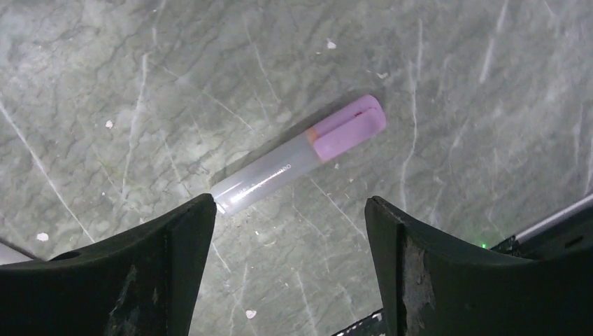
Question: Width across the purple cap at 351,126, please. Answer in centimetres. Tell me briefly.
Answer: Best guess: 2.1 centimeters.

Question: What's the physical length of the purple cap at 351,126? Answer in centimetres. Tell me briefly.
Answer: around 4.5 centimeters

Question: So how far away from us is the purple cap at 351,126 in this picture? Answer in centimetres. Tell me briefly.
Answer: Somewhere near 17.4 centimeters.

